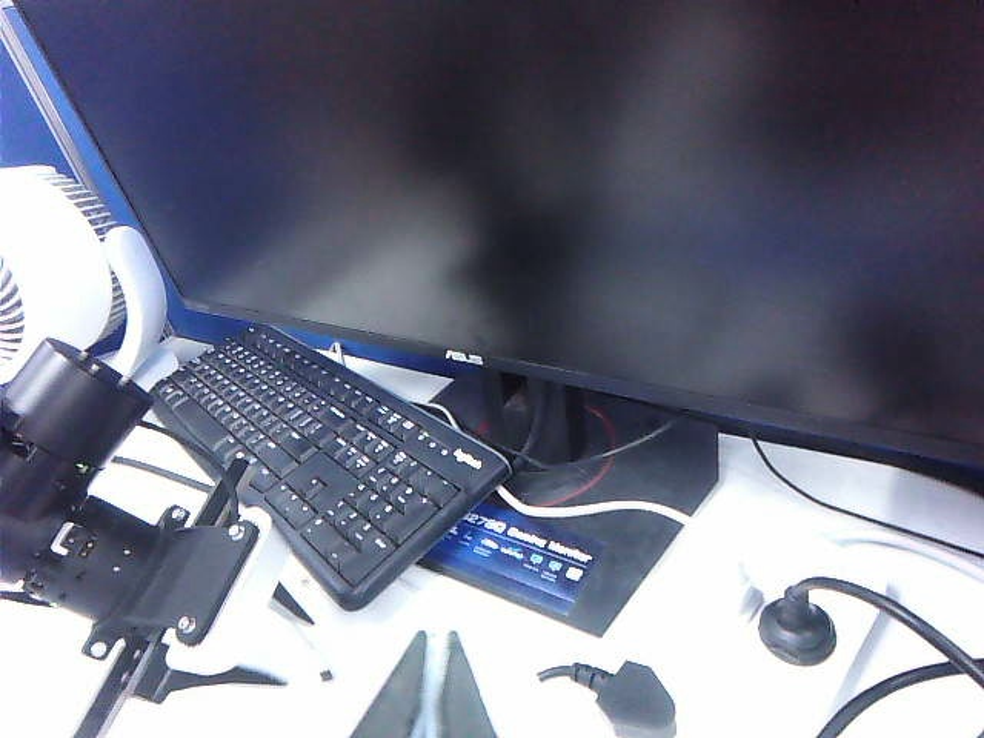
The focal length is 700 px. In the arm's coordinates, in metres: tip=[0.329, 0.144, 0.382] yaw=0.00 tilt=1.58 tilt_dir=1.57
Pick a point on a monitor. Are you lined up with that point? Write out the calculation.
Monitor: pixel (615, 185)
Where the gripper would land if it went straight down: below the picture
Error right in the picture ≈ 0.051 m
Error up in the picture ≈ 0.248 m
Picture right, in the arm's axes = (cos(yaw), sin(yaw)) = (cos(0.00), sin(0.00)) = (1.000, 0.000)
Picture up, in the arm's axes = (-sin(yaw), cos(yaw)) = (0.000, 1.000)
Move = error right * picture right + error up * picture up = 0.051 * (1.000, 0.000) + 0.248 * (0.000, 1.000) = (0.051, 0.248) m
Target = tip + move = (0.329, 0.144) + (0.051, 0.248) = (0.380, 0.392) m
Distance to move = sqrt(0.051^2 + 0.248^2) = 0.253 m
Lined up (within 0.02 m)? 0.253 >= 0.02, so no
